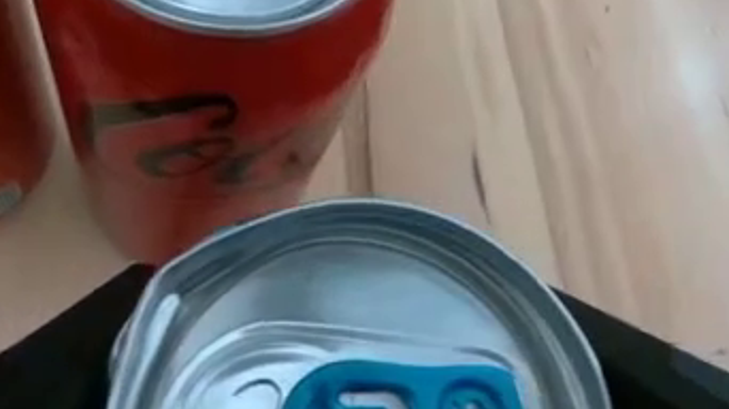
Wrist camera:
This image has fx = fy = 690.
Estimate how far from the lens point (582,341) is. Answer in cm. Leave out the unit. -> 7.8
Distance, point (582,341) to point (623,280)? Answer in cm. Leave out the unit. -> 17.9
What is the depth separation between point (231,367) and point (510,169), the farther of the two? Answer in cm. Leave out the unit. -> 18.0
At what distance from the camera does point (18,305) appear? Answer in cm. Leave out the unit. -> 18.6
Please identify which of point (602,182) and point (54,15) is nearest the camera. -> point (54,15)
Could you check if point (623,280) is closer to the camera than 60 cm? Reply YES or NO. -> YES
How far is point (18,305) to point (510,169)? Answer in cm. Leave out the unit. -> 16.6
